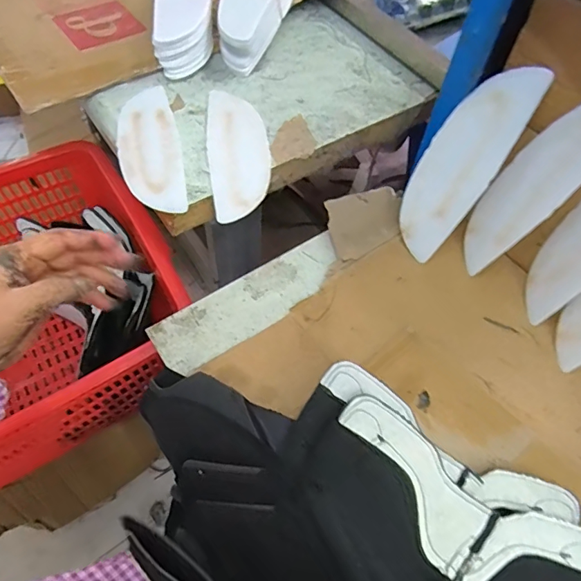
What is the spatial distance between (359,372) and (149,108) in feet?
1.416

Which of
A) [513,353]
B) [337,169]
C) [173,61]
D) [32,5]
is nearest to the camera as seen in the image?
[513,353]

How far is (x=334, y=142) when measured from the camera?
0.592 m

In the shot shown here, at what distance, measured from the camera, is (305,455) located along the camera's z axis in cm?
38.9

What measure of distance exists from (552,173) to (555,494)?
0.301m

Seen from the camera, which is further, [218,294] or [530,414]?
[218,294]

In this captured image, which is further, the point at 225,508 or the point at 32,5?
the point at 32,5

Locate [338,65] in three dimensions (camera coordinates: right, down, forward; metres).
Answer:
(0.068, -0.320, 0.673)

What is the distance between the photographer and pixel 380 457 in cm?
37.3

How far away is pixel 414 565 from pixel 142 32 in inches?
28.20

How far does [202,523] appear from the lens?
1.316ft

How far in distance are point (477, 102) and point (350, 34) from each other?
1.093 feet

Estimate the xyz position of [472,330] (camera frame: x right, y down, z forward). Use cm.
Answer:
(19.6, 4.4, 51.0)

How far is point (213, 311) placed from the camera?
51.9 cm

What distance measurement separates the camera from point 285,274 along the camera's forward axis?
1.793 feet

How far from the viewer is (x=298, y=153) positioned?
0.573m

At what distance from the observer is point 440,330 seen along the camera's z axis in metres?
0.505

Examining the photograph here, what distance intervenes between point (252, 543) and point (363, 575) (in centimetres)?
9.1

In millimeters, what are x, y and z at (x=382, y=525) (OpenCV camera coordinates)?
(70, 180, 363)

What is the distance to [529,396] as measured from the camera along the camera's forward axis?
0.473 meters

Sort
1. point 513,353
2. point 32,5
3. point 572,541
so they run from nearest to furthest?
point 572,541 → point 513,353 → point 32,5

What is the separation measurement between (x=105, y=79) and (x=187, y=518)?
0.544m

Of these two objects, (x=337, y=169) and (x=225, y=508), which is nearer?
(x=225, y=508)
